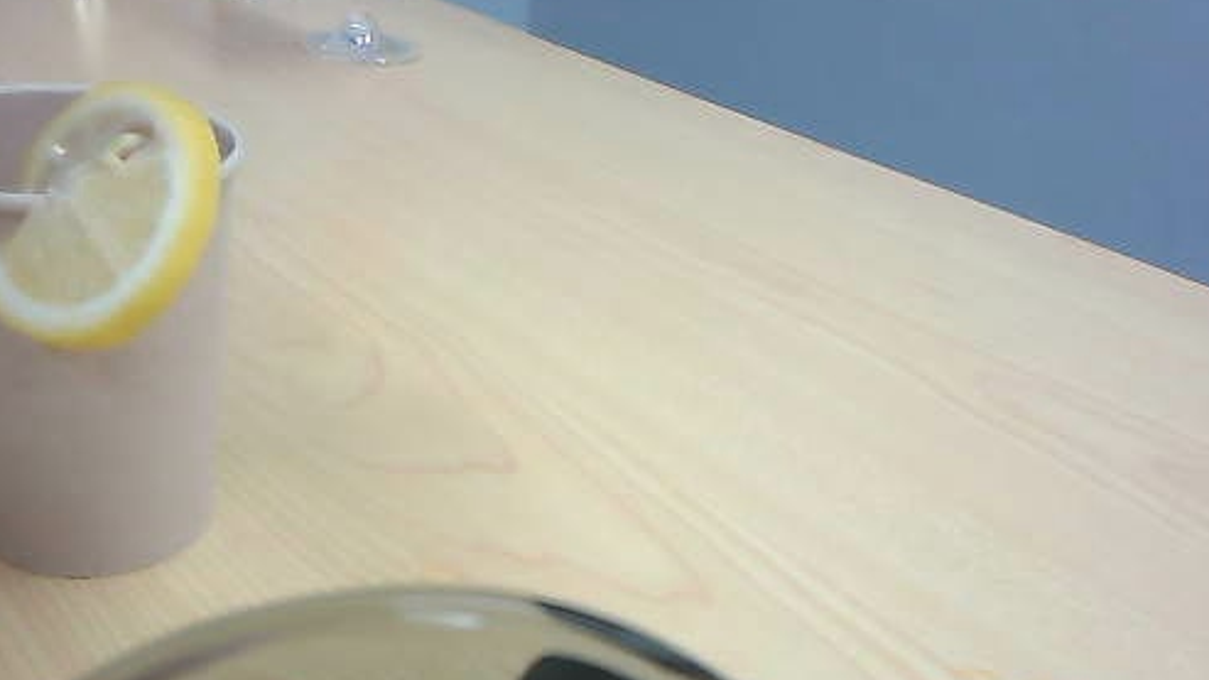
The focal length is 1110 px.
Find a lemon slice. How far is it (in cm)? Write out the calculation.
Location: (126, 163)
Edge pixels: (39, 339), (175, 97)
Apparent size = √((175 − 39)² + (339 − 97)²) = 278 px
True size ≈ 5.0 cm
Distance from the camera = focal length × true size ÷ apparent size = 1110 × 5.0 ÷ 278 = 20.0 cm
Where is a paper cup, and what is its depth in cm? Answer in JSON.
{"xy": [87, 445], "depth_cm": 23.4}
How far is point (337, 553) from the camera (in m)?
0.274
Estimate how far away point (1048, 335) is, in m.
0.441
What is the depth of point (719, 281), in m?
0.450
